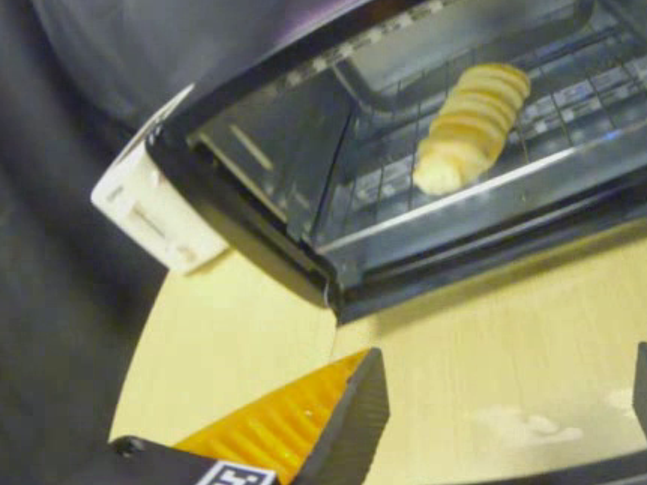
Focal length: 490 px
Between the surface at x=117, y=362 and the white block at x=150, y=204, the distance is 450 mm.
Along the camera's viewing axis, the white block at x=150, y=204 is 518 mm out.
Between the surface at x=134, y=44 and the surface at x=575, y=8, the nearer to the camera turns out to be the surface at x=575, y=8.
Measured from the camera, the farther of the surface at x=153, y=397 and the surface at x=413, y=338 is the surface at x=153, y=397.
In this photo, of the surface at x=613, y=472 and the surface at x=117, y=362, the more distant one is the surface at x=117, y=362.
